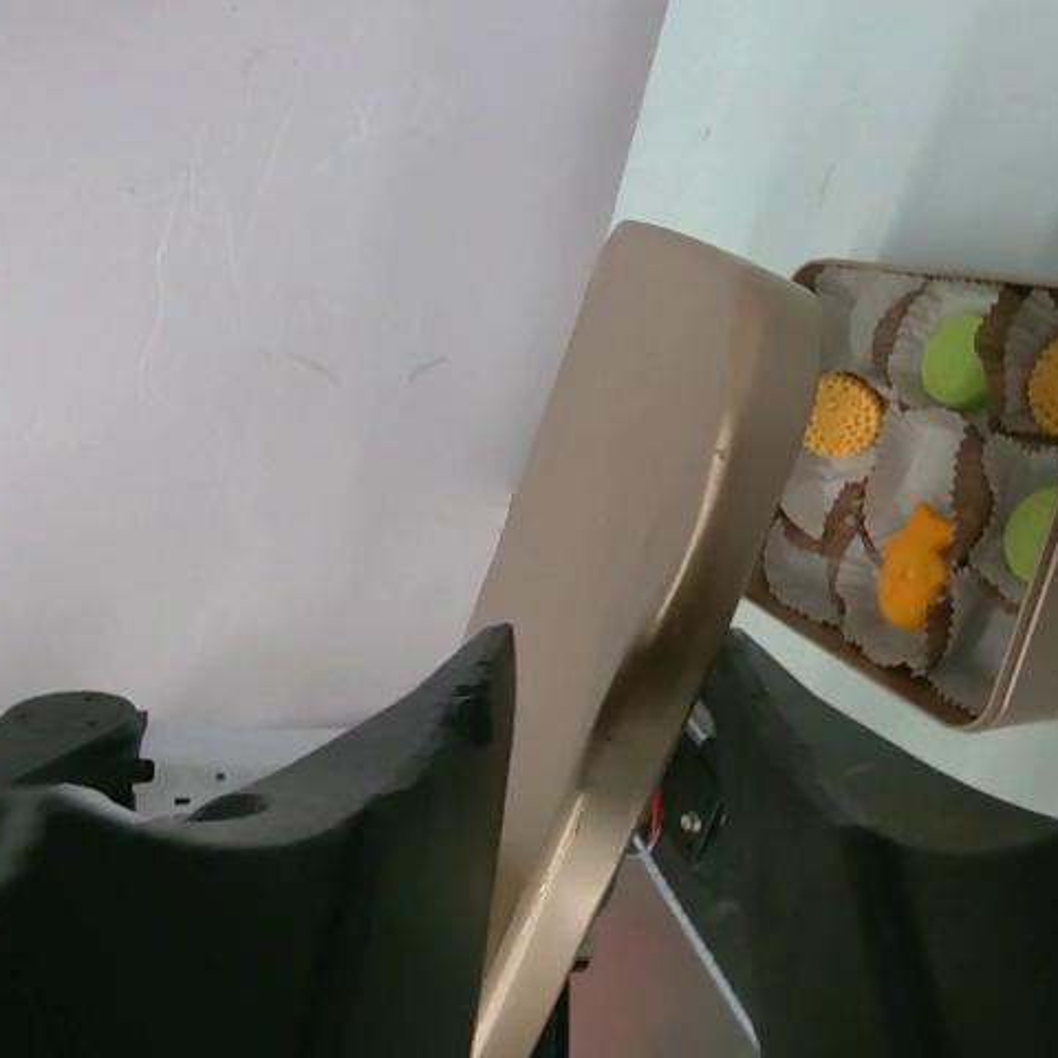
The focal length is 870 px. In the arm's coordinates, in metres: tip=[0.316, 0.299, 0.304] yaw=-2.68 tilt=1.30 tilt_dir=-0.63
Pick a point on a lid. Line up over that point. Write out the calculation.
Lid: at (657, 563)
Spot straight below the gripper: right of the picture
Gap right in the picture ≈ 0.020 m (as if seen from straight overhead; perspective puts the point's pixel left of the landing spot)
Gap up in the picture ≈ 0.010 m
Picture right, in the arm's axes = (cos(yaw), sin(yaw)) = (cos(-2.68), sin(-2.68)) = (-0.895, -0.445)
Picture up, in the arm's axes = (-sin(yaw), cos(yaw)) = (0.445, -0.895)
Move = gap right * picture right + gap up * picture up = 0.020 * (-0.895, -0.445) + 0.010 * (0.445, -0.895) = (-0.013, -0.018) m
Goal = tip + move = (0.316, 0.299) + (-0.013, -0.018) = (0.303, 0.281) m
Length of the move = sqrt((-0.013)^2 + (-0.018)^2) = 0.022 m
Lined up before the move (within 0.02 m)? 0.022 >= 0.02, so no
